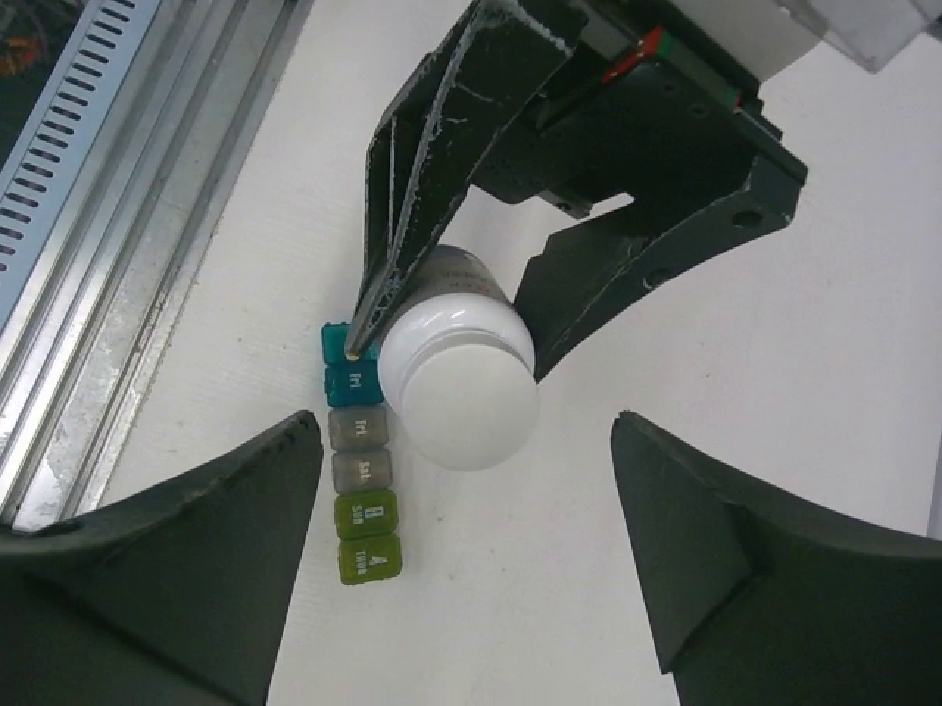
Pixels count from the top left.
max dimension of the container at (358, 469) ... 4.0 centimetres
